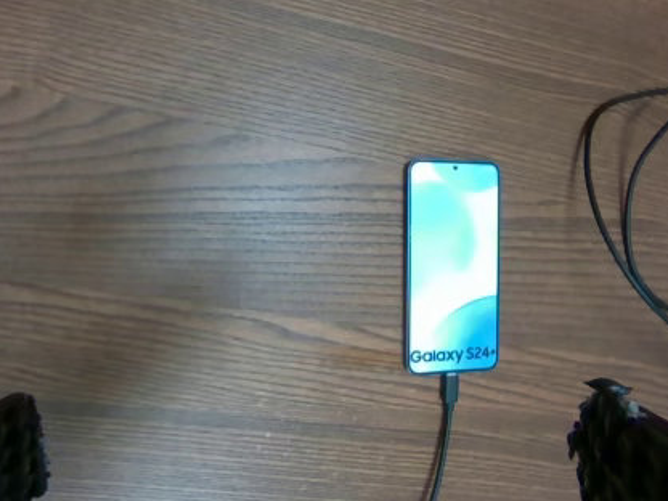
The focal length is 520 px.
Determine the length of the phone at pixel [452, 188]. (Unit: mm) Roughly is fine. 157 millimetres.
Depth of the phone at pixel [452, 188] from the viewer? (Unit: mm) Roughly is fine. 387 millimetres.
